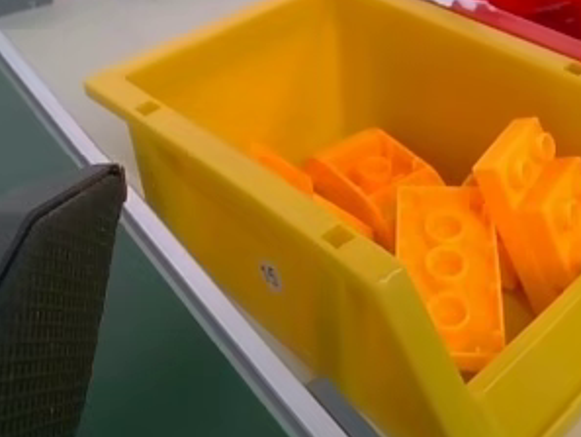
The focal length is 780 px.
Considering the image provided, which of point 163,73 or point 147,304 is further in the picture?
point 163,73

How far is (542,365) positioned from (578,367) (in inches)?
0.58

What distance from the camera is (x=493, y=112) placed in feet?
0.919

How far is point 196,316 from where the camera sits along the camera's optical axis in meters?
0.190

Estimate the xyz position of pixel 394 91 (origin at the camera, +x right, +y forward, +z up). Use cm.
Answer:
(4.3, 31.9, 5.3)

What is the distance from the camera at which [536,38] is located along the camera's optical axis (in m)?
0.264

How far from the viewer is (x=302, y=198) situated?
0.211m

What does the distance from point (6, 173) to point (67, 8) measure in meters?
0.295

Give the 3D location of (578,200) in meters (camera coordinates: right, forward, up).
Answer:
(0.091, 0.244, 0.006)

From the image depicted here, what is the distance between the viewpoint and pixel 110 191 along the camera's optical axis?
0.098 metres

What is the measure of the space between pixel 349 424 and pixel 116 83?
0.497ft

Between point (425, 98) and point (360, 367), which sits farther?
point (425, 98)

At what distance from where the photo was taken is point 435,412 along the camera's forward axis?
0.191 m

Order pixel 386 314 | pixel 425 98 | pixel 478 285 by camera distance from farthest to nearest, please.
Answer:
pixel 425 98 → pixel 478 285 → pixel 386 314

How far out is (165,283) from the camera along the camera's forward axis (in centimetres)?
19.9

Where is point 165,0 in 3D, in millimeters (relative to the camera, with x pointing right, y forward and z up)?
(-81, 493, 141)

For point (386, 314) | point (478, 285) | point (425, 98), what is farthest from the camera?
point (425, 98)

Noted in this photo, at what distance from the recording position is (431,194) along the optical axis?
26.4cm

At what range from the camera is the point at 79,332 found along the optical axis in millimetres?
88

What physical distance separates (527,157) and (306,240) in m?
0.091

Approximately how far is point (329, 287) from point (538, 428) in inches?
2.60

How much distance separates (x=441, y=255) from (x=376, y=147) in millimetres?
81

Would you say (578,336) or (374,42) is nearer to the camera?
(578,336)
